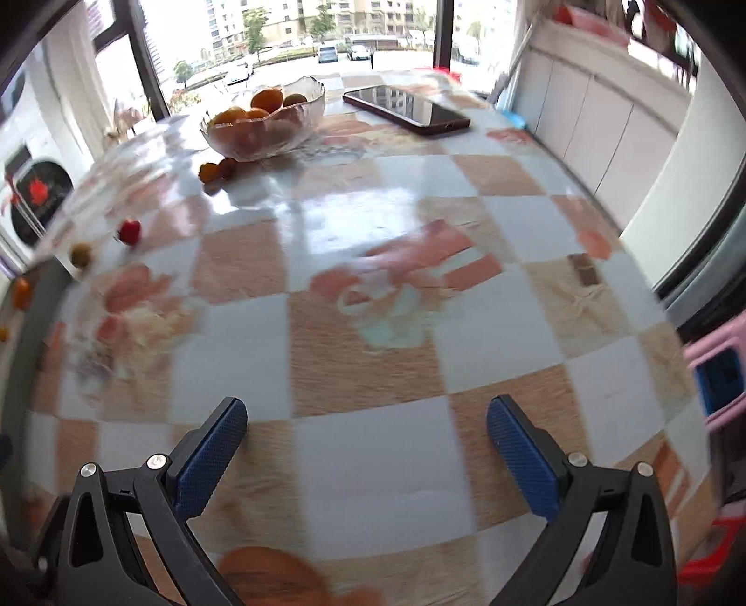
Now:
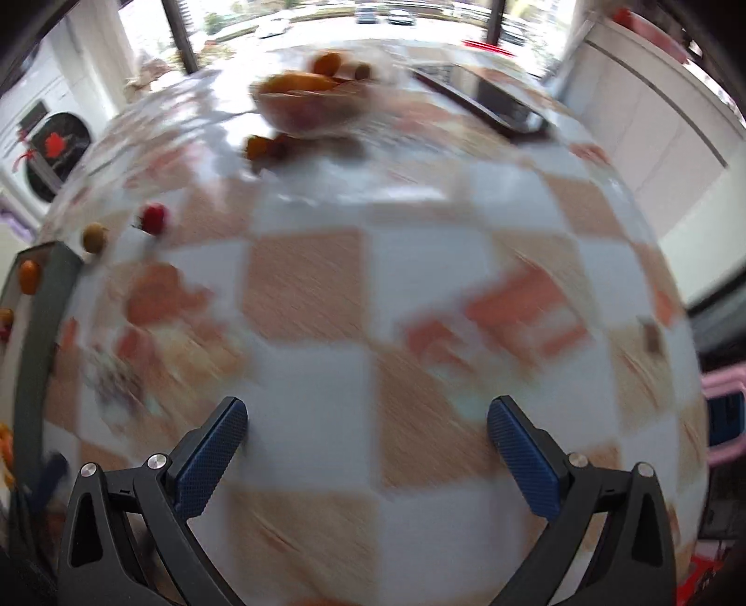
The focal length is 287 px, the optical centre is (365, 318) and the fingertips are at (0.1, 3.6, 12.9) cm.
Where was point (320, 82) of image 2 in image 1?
[259, 113]
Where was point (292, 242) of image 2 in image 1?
[235, 234]
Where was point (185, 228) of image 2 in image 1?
[154, 237]
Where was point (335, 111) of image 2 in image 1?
[271, 134]
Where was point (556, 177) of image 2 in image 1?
[468, 157]
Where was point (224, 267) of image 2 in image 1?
[182, 259]
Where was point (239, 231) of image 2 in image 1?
[195, 233]
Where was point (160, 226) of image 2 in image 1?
[134, 238]
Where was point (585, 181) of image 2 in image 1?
[499, 156]
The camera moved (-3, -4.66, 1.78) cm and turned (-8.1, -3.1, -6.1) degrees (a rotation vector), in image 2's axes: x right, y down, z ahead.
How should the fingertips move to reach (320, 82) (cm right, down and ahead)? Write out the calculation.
Match in image 1: (259, 113)
Lens distortion: too large to triangulate
Depth ≈ 15.9 cm
Right of the camera ≈ -3.4 cm
Down from the camera ≈ -17.7 cm
Offset = (right, down, depth) - fingertips = (-3.4, -17.7, 15.9) - (0.1, 3.6, 12.9) = (-3.5, -21.3, 3.0) cm
Between the fingers? no
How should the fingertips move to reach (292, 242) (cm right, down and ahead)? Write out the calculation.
Match in image 1: (235, 234)
Lens distortion: too large to triangulate
Depth ≈ 14.4 cm
Right of the camera ≈ -3.9 cm
Down from the camera ≈ -4.0 cm
Offset = (right, down, depth) - fingertips = (-3.9, -4.0, 14.4) - (0.1, 3.6, 12.9) = (-4.0, -7.6, 1.5) cm
Between the fingers? no
